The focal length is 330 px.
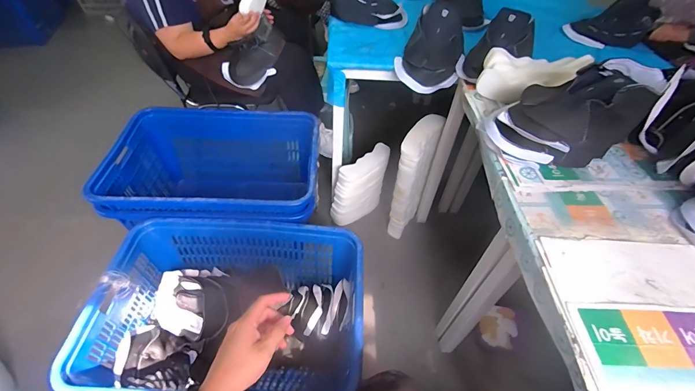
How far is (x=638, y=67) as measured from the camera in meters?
0.765

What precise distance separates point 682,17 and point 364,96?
1693 mm

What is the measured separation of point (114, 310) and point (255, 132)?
2.887ft

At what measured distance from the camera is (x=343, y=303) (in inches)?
44.01

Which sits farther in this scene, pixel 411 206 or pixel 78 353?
pixel 411 206

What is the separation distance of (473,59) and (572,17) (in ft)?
2.389

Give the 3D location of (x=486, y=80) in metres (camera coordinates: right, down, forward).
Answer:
(0.385, -0.318, 0.925)

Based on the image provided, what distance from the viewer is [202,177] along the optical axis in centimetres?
168.1

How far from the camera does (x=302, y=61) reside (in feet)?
5.065

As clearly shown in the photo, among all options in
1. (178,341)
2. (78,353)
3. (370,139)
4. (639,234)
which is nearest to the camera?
(639,234)

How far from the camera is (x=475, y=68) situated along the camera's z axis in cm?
106.7

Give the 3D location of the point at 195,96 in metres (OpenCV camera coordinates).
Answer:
(-0.722, -0.470, 1.583)

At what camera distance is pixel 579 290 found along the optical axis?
1.941 feet

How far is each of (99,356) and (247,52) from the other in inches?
44.44

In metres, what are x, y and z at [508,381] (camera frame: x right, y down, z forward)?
(0.614, 0.709, 1.274)

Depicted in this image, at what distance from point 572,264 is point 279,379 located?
1.009 metres

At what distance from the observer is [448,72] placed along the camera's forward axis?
1096 mm

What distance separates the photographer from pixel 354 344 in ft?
2.898

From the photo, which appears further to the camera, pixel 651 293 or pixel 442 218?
pixel 442 218

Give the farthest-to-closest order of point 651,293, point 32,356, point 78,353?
point 32,356 > point 78,353 > point 651,293

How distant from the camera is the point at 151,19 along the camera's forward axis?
121.9cm

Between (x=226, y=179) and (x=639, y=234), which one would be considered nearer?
(x=639, y=234)

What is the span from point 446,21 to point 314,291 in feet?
3.238
